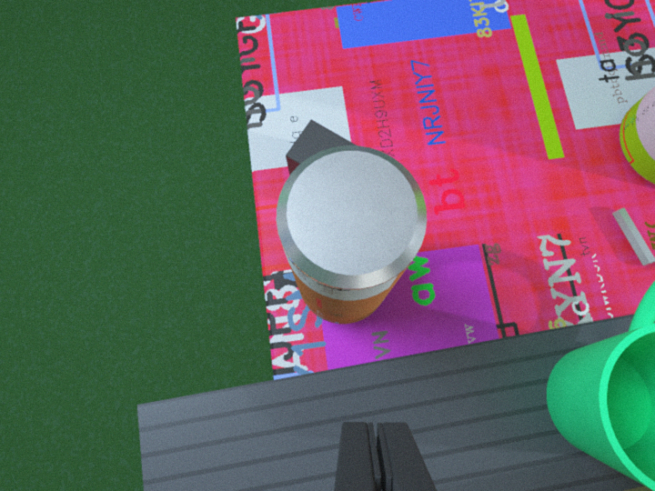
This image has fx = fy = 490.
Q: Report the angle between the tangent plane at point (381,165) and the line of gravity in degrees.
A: 89°.
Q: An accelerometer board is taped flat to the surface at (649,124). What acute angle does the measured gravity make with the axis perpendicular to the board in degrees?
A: 90°.
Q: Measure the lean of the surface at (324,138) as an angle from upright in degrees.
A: 90°.
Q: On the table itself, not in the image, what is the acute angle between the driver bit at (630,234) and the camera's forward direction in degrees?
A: 22°.
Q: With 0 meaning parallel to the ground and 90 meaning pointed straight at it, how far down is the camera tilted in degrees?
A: 76°.
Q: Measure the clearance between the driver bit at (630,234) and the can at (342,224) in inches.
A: 5.7 inches.
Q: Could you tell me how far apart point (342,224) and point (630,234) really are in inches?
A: 8.7 inches.
